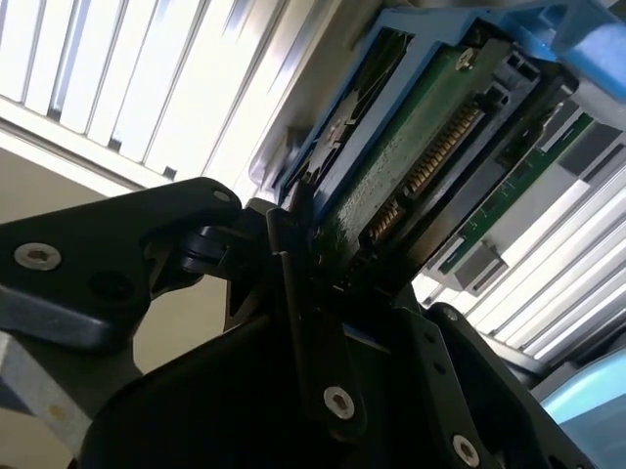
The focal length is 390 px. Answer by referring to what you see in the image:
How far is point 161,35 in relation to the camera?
0.766 feet

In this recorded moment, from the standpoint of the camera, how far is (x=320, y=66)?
0.24 metres

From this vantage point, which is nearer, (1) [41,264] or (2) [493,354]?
(1) [41,264]

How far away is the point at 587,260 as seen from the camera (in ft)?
1.04

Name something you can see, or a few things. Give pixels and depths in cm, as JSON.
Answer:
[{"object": "disk", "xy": [411, 166], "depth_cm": 9.7}]

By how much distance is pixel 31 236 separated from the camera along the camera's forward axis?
70mm

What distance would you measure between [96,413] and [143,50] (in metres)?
0.24

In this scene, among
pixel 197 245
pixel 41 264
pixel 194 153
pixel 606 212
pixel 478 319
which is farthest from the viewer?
pixel 478 319

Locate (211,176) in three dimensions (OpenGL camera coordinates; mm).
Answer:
(-72, 41, -281)

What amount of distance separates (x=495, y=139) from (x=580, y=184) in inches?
9.85

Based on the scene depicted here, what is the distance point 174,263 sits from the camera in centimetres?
10.1

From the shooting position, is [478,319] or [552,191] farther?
[478,319]

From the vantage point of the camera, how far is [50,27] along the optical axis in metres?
0.23

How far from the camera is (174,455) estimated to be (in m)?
0.06

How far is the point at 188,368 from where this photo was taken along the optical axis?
68 millimetres

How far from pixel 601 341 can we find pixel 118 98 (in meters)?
0.46

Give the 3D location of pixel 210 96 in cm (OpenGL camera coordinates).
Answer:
(-6.5, 8.9, -25.2)

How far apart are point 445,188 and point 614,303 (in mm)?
353
